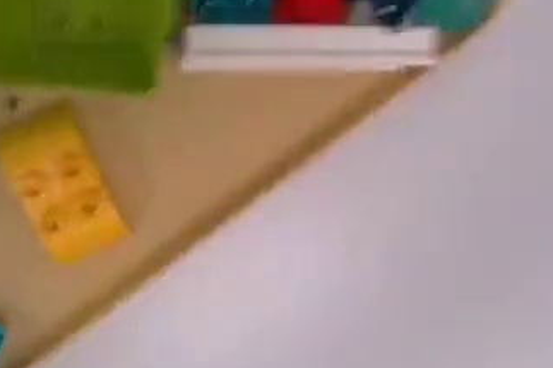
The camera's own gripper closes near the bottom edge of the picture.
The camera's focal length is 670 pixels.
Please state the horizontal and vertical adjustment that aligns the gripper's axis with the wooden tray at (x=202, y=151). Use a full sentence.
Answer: The sideways and vertical offset from the gripper's axis to the wooden tray at (x=202, y=151) is 2.2 cm left and 6.9 cm down.
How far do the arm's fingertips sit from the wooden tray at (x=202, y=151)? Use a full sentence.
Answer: From the end effector fingertips to the wooden tray at (x=202, y=151) it is 20.1 cm.
